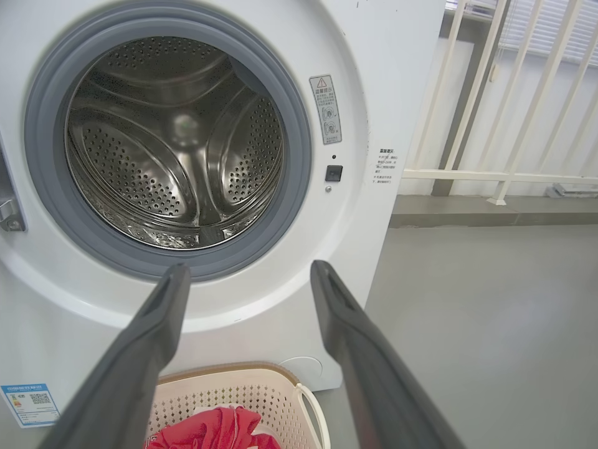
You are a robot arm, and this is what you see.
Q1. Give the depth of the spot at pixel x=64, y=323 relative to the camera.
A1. 38.3 centimetres.

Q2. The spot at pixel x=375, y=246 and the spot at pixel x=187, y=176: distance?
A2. 48.7 centimetres.

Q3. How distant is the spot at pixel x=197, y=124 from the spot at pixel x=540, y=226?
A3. 192.8 centimetres.

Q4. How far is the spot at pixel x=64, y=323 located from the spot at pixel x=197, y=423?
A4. 23.6 centimetres.

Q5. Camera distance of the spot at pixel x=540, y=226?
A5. 179.5 centimetres.

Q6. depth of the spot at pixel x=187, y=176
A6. 73.1 centimetres.

